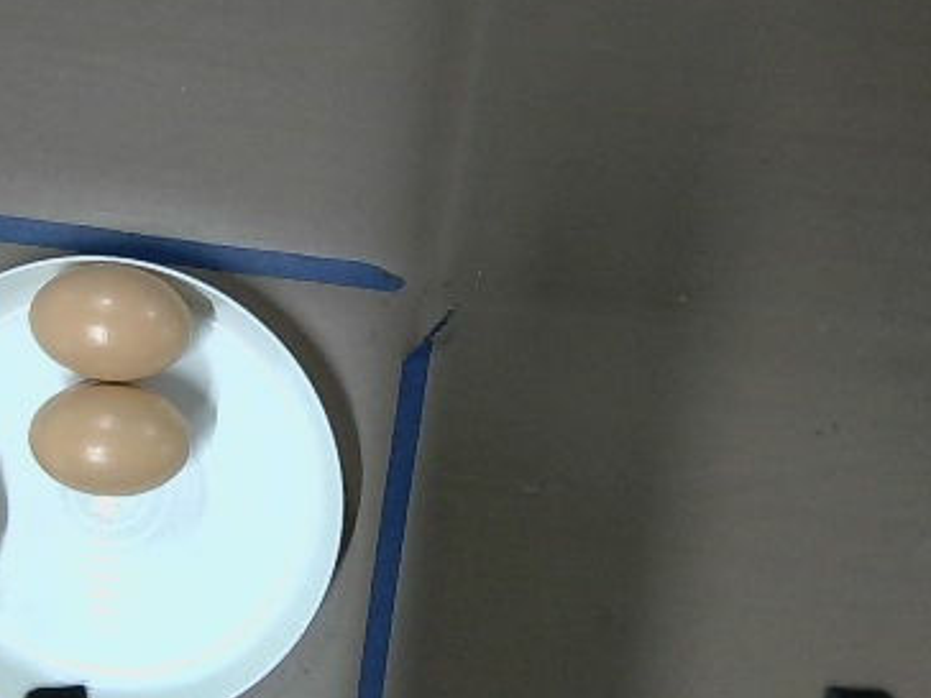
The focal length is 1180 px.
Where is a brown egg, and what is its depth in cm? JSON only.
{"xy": [111, 320], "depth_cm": 41.0}
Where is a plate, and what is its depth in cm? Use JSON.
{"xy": [162, 599], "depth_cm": 45.4}
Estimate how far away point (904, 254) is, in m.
0.426
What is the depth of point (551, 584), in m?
0.451
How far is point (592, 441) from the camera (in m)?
0.442
